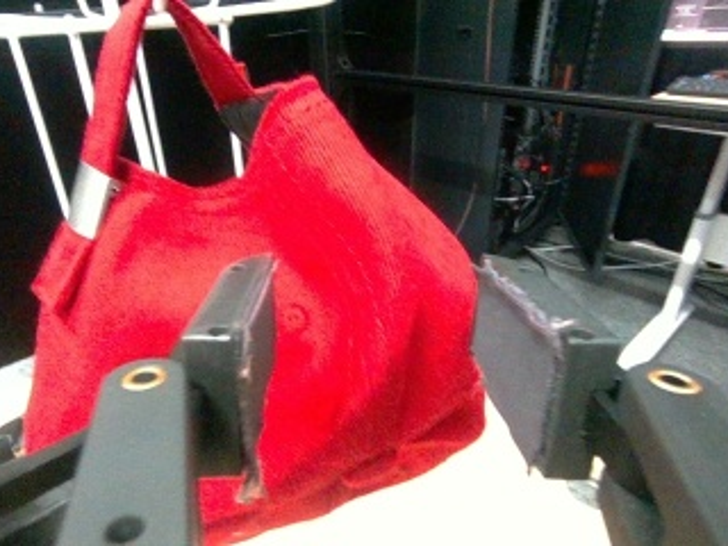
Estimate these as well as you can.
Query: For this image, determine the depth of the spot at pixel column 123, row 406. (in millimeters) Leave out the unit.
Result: 62
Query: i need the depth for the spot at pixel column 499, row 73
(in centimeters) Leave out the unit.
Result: 147.3
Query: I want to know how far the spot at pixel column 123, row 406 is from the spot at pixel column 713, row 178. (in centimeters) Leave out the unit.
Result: 166.2
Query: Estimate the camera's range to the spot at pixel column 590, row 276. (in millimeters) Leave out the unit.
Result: 1913
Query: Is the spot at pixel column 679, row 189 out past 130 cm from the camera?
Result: yep
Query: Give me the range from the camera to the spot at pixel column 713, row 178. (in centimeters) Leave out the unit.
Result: 138.9
